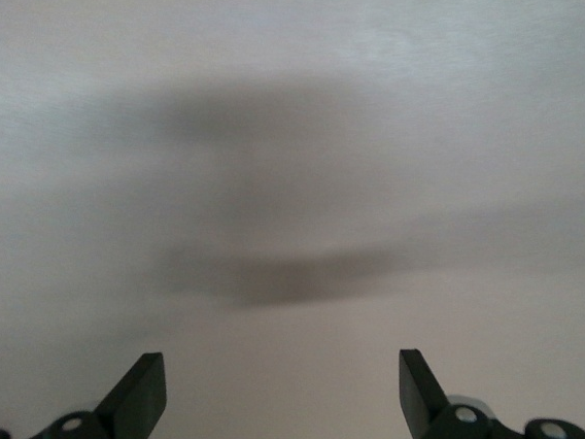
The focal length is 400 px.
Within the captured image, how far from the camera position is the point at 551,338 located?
0.245m

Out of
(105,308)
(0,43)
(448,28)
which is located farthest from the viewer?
(105,308)

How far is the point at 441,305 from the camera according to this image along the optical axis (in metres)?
0.244

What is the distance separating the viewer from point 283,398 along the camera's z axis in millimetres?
280

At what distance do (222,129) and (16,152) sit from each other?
124 mm

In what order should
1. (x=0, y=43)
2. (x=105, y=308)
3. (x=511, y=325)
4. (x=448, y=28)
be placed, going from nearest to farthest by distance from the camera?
(x=448, y=28) → (x=0, y=43) → (x=511, y=325) → (x=105, y=308)

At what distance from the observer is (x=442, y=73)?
19.9 centimetres

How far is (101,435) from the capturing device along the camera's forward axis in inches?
4.00

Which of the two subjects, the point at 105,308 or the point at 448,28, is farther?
the point at 105,308

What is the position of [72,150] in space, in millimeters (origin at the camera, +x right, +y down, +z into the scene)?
(-126, -40, 233)

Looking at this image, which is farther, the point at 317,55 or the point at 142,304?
the point at 142,304

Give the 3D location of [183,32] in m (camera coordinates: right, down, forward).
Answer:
(-0.056, -0.097, 0.205)

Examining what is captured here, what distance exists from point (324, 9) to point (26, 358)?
0.301 meters

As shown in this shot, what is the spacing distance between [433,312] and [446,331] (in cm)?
1.7

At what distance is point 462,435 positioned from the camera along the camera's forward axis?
0.096 metres

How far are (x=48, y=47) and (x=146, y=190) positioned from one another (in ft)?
0.293

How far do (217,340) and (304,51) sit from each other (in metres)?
0.188

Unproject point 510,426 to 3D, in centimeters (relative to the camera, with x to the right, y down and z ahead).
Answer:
(15.1, 14.3, 27.1)

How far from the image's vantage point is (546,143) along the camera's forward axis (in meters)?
0.206

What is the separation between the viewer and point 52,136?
9.10 inches

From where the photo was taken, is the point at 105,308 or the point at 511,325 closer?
the point at 511,325

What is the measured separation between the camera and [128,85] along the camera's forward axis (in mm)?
217

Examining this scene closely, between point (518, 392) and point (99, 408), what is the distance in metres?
0.259
